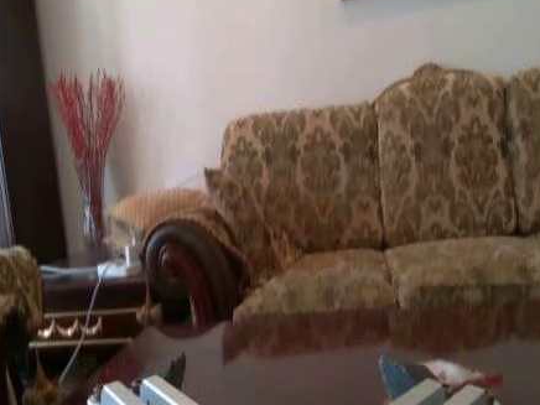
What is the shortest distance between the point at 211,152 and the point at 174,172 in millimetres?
237

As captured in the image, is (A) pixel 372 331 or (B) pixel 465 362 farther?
(A) pixel 372 331

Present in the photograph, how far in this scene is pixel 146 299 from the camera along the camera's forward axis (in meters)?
1.460

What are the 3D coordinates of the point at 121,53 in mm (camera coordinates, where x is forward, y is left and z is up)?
(2325, 850, 637)

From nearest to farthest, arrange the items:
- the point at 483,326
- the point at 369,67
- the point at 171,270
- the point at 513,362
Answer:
the point at 513,362
the point at 483,326
the point at 171,270
the point at 369,67

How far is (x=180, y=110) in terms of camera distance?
89.32 inches

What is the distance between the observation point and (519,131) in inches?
66.25

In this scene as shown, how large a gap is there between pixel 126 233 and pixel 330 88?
113.8 cm

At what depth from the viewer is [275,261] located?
1502mm

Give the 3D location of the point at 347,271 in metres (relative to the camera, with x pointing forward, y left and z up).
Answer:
(1.347, -0.257, -0.174)

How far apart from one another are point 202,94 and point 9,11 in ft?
3.674

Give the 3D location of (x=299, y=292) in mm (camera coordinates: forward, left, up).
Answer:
(1286, -92, -218)

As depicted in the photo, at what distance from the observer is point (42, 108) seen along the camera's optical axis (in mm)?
2390

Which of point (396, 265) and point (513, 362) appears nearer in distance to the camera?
point (513, 362)

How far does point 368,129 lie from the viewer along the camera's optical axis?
73.03 inches

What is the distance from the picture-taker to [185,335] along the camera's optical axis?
34.17 inches

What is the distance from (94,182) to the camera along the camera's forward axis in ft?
7.318

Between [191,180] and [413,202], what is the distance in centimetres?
118.0

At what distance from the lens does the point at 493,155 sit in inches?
66.51

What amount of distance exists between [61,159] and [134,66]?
0.656 m

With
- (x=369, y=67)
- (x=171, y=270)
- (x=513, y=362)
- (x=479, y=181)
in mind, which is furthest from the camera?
(x=369, y=67)

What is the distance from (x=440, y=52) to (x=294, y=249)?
104.1 cm

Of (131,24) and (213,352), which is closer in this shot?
(213,352)
